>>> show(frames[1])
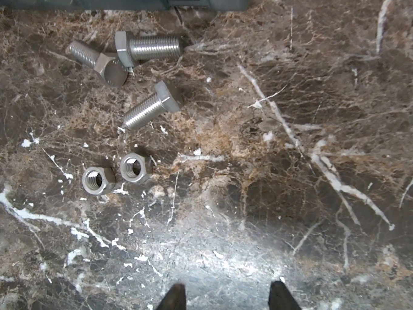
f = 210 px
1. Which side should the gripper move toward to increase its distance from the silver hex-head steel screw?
Right.
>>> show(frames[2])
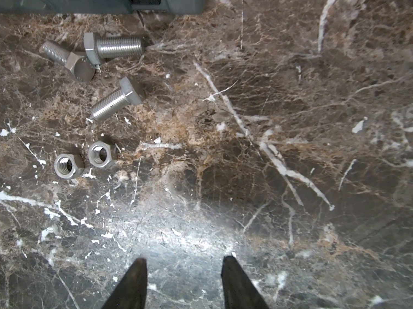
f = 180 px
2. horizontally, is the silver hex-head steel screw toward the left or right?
Left.
